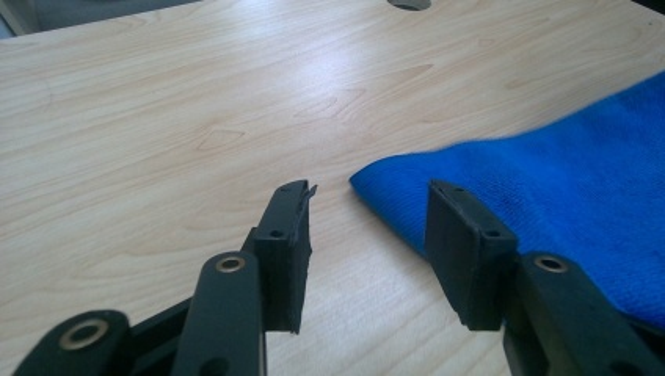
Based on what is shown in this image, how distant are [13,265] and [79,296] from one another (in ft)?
0.129

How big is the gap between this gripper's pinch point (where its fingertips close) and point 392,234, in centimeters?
8.0

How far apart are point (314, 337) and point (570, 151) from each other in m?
0.207

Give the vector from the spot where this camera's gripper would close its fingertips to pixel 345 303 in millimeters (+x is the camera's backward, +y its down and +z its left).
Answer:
(-50, 48, 3)

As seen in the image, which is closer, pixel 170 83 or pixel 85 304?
pixel 85 304

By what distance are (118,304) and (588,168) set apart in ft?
0.923

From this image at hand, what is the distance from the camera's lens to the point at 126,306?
0.155 metres

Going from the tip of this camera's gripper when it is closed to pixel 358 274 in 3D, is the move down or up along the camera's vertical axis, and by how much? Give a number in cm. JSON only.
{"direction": "down", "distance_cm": 3.6}

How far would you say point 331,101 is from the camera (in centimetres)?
25.1

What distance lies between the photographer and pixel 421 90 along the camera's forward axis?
0.267m

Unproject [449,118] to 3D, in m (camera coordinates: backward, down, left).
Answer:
(-0.249, -0.051, -0.085)

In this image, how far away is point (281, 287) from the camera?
7.5 centimetres

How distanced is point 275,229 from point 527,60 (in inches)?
12.68

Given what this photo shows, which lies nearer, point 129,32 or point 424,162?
point 424,162

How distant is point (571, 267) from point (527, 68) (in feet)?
0.949

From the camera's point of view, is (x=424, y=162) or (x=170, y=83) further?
(x=170, y=83)

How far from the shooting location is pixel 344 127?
235 mm

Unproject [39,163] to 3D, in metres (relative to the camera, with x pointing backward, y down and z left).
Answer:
(-0.199, -0.014, 0.173)

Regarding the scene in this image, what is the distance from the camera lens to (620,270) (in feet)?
0.569

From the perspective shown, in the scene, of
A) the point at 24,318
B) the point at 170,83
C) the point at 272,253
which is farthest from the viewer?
the point at 170,83

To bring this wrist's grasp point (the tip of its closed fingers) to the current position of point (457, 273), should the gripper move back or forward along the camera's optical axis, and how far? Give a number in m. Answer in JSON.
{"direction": "back", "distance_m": 0.034}

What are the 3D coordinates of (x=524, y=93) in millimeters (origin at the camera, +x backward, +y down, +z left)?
(-275, -77, -156)

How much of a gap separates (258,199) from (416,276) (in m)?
0.096

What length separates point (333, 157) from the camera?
21.8cm

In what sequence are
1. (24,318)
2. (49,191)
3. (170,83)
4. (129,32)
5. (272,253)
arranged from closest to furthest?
(272,253), (24,318), (49,191), (170,83), (129,32)

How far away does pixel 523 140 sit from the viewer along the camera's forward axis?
0.769 ft

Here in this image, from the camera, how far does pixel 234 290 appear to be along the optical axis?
6.2 centimetres
